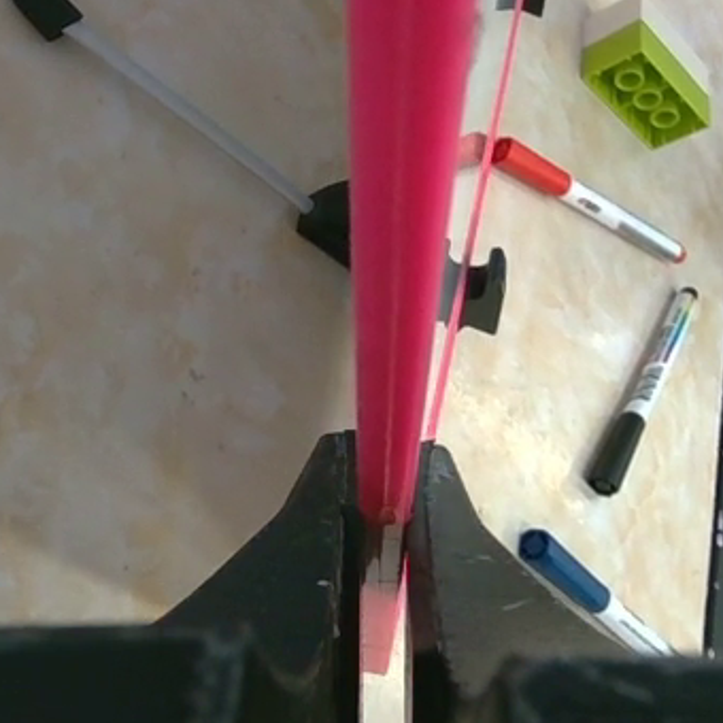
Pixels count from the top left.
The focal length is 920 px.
Is there more horizontal room between the green brick at (634,71) and the right edge of the photo than between it and the left edge? no
After flipping this image so left swaps with right, is the green brick at (634,71) on the right or left? left
